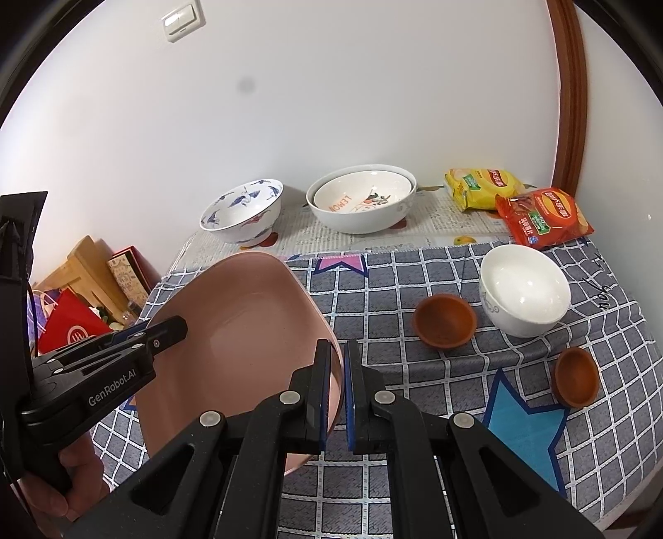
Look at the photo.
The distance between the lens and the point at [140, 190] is 20.4in.
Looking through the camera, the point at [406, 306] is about 12.4in away.
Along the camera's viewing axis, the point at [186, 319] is 6.5in out.
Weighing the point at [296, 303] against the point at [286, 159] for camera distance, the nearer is the point at [296, 303].
